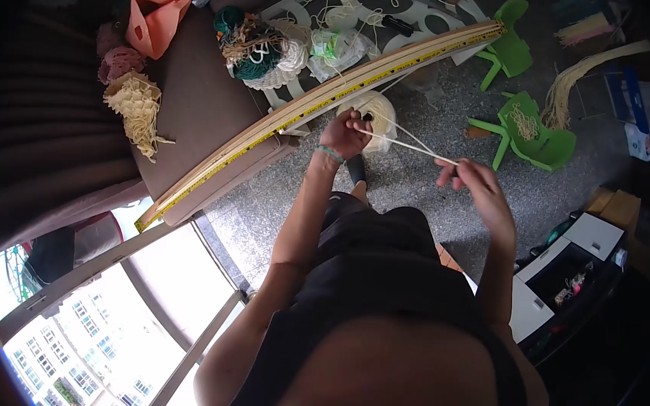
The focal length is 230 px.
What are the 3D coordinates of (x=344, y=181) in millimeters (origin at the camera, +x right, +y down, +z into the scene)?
(102, -110, 1193)

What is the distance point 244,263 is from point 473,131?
1.532 meters

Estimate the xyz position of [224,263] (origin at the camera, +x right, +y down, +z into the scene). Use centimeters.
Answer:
(-63.8, 38.4, 135.4)

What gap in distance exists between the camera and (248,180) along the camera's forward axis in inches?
48.82

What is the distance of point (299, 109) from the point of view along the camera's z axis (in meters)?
0.700

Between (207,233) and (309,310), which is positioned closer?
(309,310)

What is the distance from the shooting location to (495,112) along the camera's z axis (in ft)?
3.230

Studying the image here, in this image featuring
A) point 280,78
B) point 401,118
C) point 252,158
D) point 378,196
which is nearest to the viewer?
point 280,78

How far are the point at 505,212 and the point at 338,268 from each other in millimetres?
227

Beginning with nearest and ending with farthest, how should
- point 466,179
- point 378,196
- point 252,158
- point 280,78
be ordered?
point 466,179 < point 280,78 < point 252,158 < point 378,196

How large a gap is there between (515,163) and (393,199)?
814mm

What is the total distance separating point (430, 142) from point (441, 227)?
1.554 ft

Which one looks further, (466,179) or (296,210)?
(296,210)

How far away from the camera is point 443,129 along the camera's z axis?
42.00 inches

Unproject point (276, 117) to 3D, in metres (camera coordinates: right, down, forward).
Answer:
(-0.159, -0.277, 0.717)

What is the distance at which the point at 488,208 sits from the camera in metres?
0.239

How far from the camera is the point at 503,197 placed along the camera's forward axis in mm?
238

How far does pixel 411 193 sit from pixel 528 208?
878 millimetres

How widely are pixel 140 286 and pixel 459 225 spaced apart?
247.4cm

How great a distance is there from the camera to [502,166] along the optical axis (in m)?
1.064

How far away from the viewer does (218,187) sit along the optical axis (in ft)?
2.819

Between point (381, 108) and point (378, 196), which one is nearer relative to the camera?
point (381, 108)

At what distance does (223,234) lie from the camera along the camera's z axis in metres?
1.325
